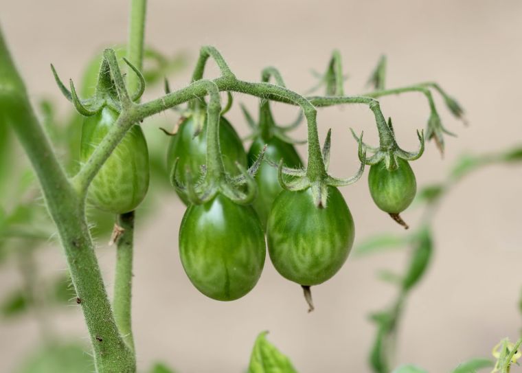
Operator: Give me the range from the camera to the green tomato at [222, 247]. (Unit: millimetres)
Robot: 366
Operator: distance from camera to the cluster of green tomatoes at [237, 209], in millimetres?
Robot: 368
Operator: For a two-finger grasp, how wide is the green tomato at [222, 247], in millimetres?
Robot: 26
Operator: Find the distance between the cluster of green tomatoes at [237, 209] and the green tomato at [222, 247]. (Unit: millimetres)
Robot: 13
